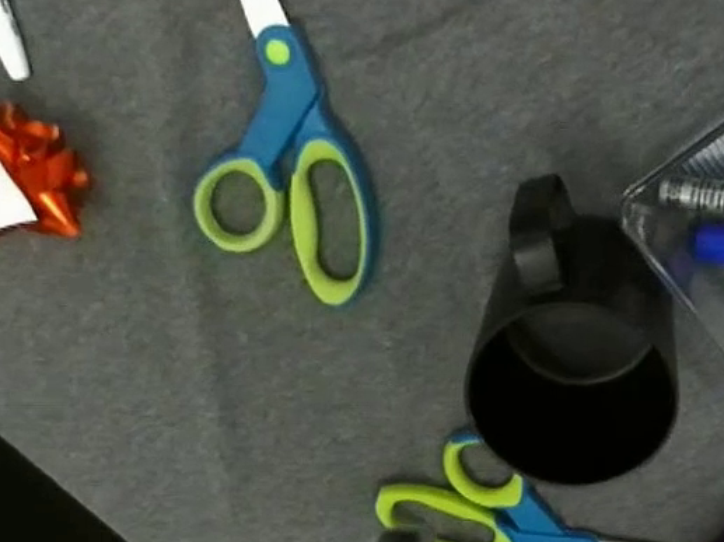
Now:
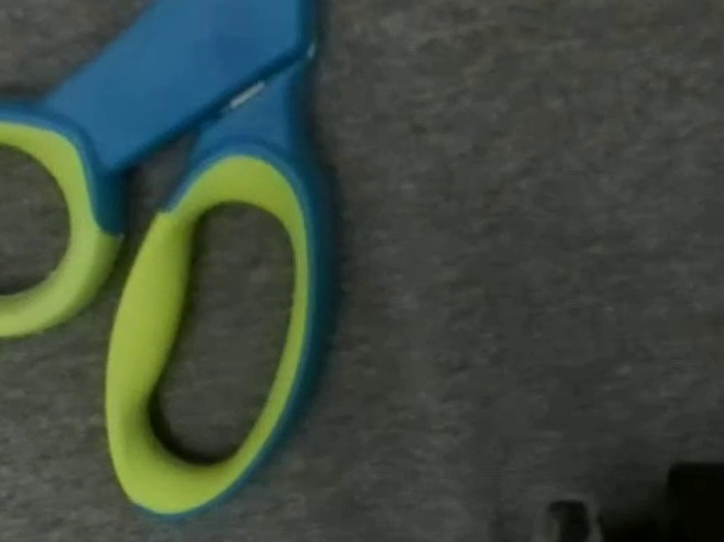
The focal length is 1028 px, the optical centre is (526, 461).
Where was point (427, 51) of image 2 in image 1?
[366, 69]
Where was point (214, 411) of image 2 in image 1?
[344, 254]
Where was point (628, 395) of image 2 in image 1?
[509, 180]
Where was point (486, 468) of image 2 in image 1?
[466, 237]
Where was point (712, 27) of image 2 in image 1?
[467, 14]
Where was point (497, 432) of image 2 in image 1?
[463, 218]
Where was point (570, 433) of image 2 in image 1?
[494, 207]
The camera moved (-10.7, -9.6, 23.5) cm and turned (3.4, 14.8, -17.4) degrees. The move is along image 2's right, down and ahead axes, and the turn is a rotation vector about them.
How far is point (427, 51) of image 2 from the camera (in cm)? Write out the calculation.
Same point in image 1: (366, 69)
Lens distortion: small
Without the rotation = (366, 69) rotated by (-3.4, -14.8, 17.4) degrees = (213, 44)
Disparity in x = 213 − 427 = -214 px
Pixels from centre = 213 − 526 = -313 px
Depth = (focal length × move right − pixels from centre × move ahead) ÷ disparity = (1028 × (-10.7) − (-313) × 23.5) ÷ (-214) = (-10999.6 − (-7355.5)) ÷ (-214) = -3644.1 ÷ (-214) = 17.0 cm
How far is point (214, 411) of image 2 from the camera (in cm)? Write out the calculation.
Same point in image 1: (344, 254)
Lens distortion: small
Without the rotation = (344, 254) rotated by (-3.4, -14.8, 17.4) degrees = (127, 214)
Disparity in y = 214 − 411 = -197 px
Pixels from centre = 214 − 461 = -247 px
Depth = (focal length × move down − pixels from centre × move ahead) ÷ disparity = (1028 × (-9.6) − (-247) × 23.5) ÷ (-197) = (-9868.8 − (-5804.5)) ÷ (-197) = -4064.3 ÷ (-197) = 20.6 cm
